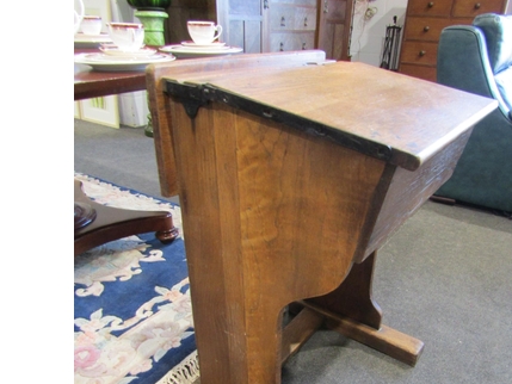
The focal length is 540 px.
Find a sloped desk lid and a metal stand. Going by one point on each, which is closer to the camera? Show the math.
Sloped desk lid: pixel (346, 105), depth ~ 92.7 cm
Metal stand: pixel (390, 47), depth ~ 455.6 cm
Comparison: 92.7 < 455.6
Closer: sloped desk lid
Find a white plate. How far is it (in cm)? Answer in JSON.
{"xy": [121, 62], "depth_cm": 120.9}
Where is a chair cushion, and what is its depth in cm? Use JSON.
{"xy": [501, 39], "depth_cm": 230.8}
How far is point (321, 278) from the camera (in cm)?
98.4
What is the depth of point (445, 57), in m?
2.343
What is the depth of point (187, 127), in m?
0.981
